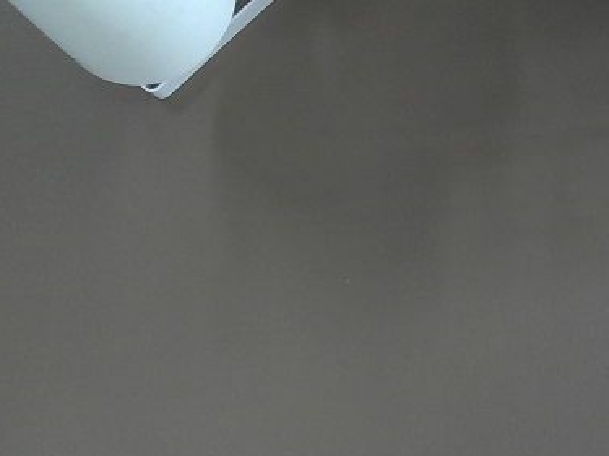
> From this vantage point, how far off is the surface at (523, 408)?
Somewhere near 344 millimetres.
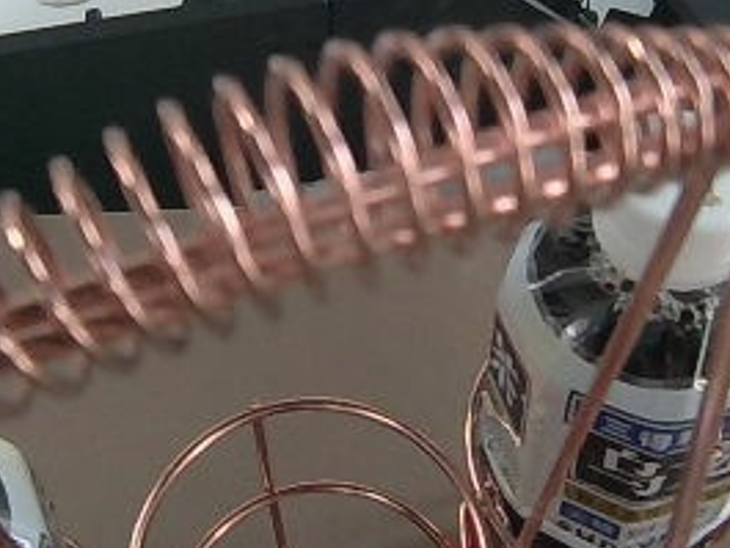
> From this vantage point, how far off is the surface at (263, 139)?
Somewhere near 118 millimetres.
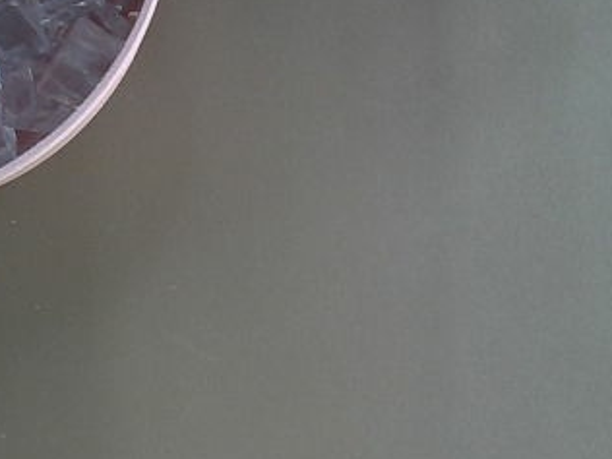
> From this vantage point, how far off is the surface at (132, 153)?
Somewhere near 366 millimetres.
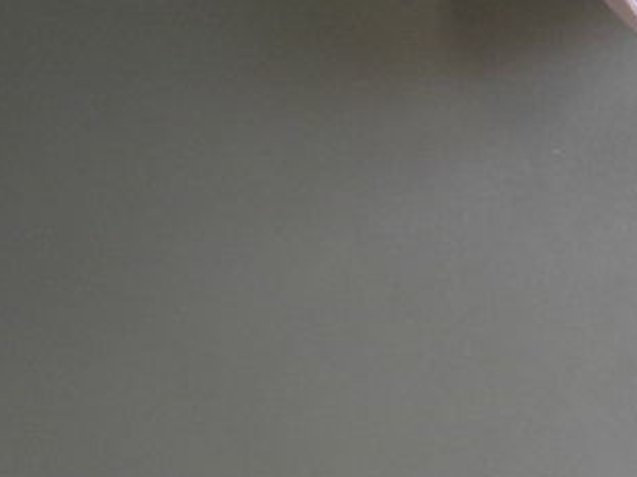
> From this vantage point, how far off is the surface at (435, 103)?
Somewhere near 441 millimetres.
